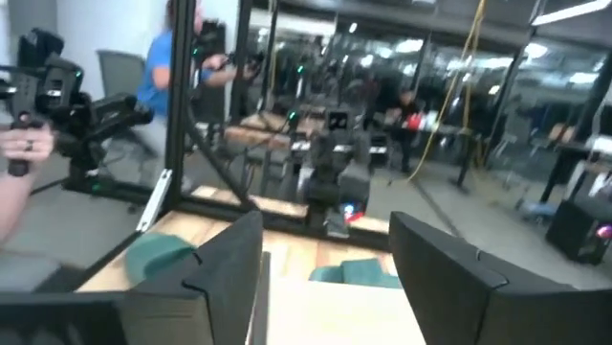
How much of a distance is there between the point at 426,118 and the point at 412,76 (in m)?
0.63

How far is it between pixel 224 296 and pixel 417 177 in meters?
4.91

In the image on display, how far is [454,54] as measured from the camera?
4.24m

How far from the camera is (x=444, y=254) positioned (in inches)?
2.94

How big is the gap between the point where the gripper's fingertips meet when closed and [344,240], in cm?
69.0

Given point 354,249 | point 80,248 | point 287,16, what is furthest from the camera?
point 287,16

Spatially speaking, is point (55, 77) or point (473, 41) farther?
point (473, 41)

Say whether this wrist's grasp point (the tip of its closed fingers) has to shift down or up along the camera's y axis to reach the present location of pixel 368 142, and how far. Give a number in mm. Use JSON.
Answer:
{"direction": "up", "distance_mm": 66}

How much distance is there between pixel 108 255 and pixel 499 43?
5066 mm

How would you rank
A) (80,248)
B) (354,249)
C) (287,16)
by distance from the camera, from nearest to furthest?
(80,248) → (354,249) → (287,16)

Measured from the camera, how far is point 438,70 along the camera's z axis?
4.29 m

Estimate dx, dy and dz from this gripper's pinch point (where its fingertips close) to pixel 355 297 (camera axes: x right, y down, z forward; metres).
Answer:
(0.046, 0.122, 0.234)

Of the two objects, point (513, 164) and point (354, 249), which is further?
point (513, 164)

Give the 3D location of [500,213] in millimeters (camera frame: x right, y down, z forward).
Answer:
(2492, 541, 3916)

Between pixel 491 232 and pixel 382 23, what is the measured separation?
2893 mm

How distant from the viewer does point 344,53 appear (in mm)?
4229

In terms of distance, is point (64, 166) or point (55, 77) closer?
point (55, 77)

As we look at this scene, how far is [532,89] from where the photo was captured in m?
4.27

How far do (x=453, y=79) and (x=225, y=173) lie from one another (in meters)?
4.42

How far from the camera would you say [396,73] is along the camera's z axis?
4.30 meters

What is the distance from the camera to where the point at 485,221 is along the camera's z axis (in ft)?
11.65

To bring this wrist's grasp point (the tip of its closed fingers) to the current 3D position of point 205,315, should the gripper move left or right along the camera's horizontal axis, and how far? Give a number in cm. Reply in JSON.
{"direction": "left", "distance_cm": 2.9}

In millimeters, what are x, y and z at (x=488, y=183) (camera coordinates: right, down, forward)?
(2788, 197, 4681)

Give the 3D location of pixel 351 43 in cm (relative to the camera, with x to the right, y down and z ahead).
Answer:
(64.3, -170.7, 419.4)

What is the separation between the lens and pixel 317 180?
0.71 meters

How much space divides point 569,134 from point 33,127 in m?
4.80

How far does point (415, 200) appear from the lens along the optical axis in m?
3.84
